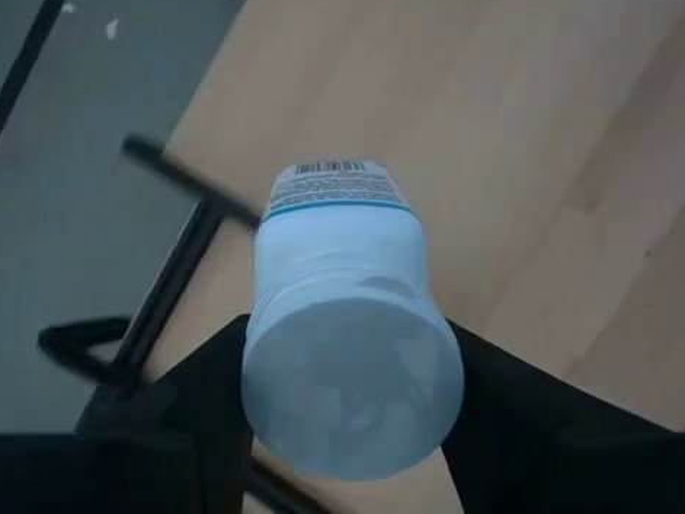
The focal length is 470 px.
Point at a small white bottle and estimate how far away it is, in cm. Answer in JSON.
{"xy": [354, 380], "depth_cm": 7.8}
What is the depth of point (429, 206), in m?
0.23
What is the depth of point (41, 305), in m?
1.35
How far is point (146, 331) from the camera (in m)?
0.41
